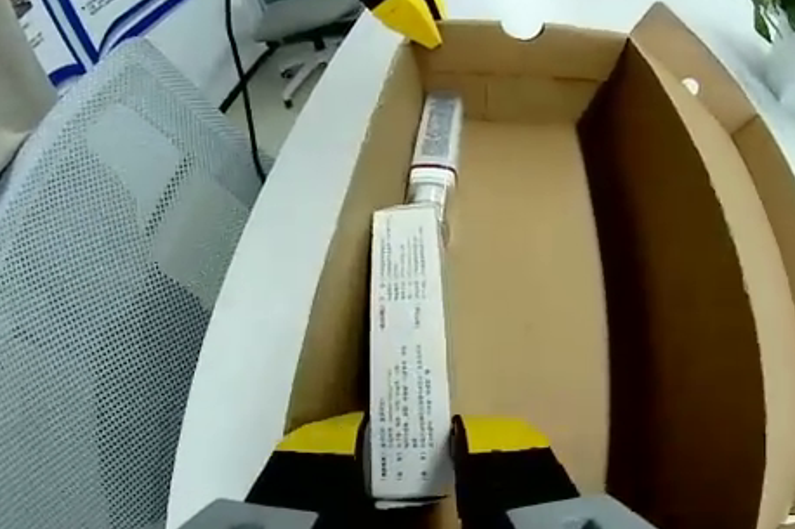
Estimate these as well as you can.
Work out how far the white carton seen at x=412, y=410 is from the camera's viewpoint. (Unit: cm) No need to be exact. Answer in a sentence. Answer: Relative to the camera, the white carton seen at x=412, y=410 sits at a depth of 11 centimetres.
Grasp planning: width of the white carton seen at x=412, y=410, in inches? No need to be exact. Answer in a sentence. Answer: Width-wise, the white carton seen at x=412, y=410 comes in at 1 inch.
